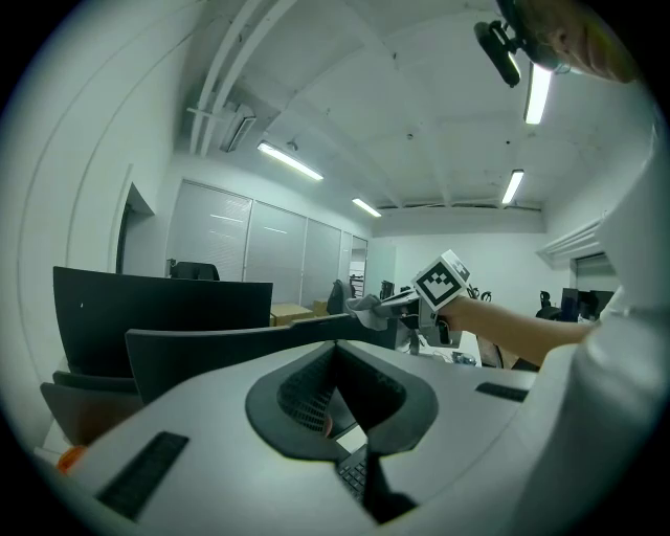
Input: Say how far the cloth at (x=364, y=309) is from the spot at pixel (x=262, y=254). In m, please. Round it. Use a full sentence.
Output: Going straight from the cloth at (x=364, y=309) to the spot at pixel (x=262, y=254) covers 2.7 m.
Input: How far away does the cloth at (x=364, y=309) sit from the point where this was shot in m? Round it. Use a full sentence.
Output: The range from the camera to the cloth at (x=364, y=309) is 0.3 m.
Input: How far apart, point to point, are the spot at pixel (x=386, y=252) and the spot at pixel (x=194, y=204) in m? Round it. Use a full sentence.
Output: The vector from the spot at pixel (x=386, y=252) to the spot at pixel (x=194, y=204) has a length of 4.9 m.
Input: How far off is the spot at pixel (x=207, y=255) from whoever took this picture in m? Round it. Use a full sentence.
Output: The camera sees the spot at pixel (x=207, y=255) at a depth of 2.0 m.
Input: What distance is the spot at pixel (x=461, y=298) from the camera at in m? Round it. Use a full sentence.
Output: As far as I can tell, the spot at pixel (x=461, y=298) is 0.2 m from the camera.
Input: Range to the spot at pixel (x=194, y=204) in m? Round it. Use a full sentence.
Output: Seen from the camera, the spot at pixel (x=194, y=204) lies at a depth of 1.8 m.
